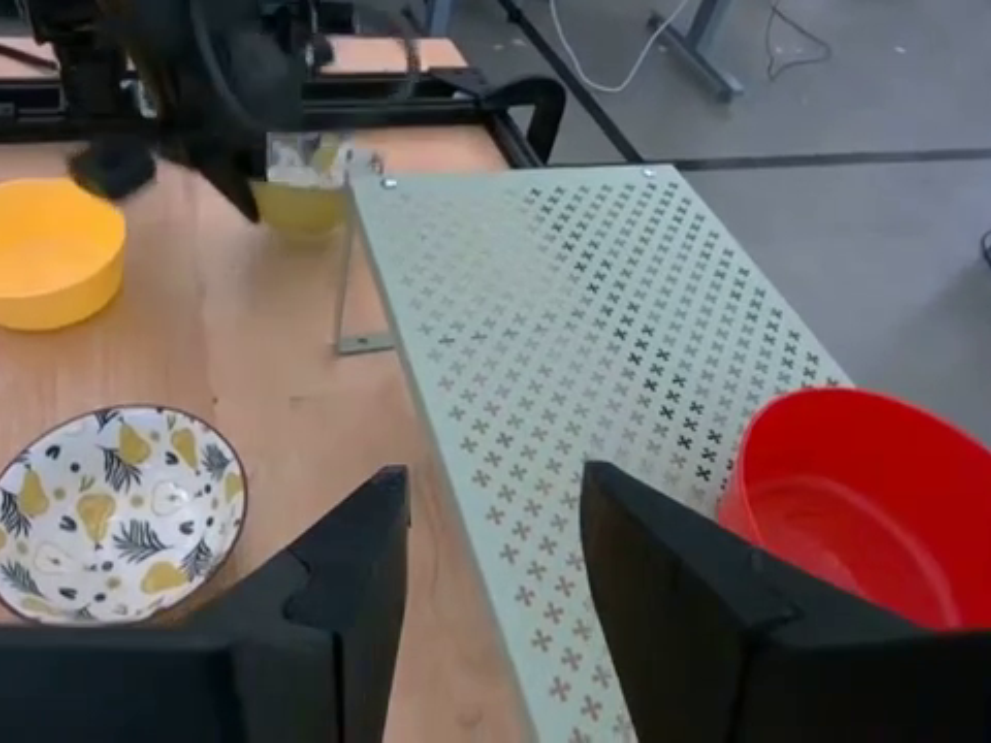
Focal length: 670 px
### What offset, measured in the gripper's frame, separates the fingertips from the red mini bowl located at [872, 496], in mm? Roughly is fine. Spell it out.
one hundred seventy-six millimetres to the right; eighty-nine millimetres down; one hundred forty-six millimetres forward

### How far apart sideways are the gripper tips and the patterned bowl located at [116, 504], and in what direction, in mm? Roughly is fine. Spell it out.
one hundred eighty millimetres to the left

